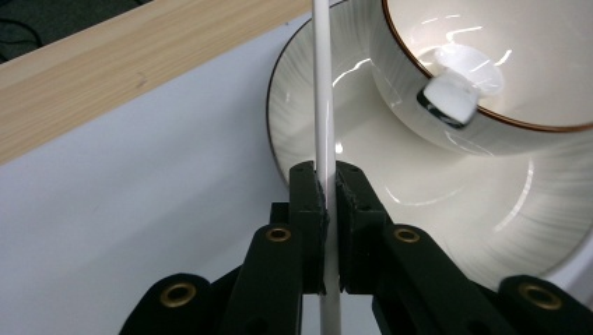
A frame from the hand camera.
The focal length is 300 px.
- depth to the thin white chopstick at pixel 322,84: 4.0 inches
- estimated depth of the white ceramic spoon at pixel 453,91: 3.8 inches
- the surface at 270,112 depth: 6.1 inches
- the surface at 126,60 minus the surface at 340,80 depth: 1.2 inches
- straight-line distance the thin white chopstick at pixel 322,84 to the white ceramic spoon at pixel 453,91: 1.6 inches
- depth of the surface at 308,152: 6.8 inches
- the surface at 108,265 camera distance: 6.1 inches
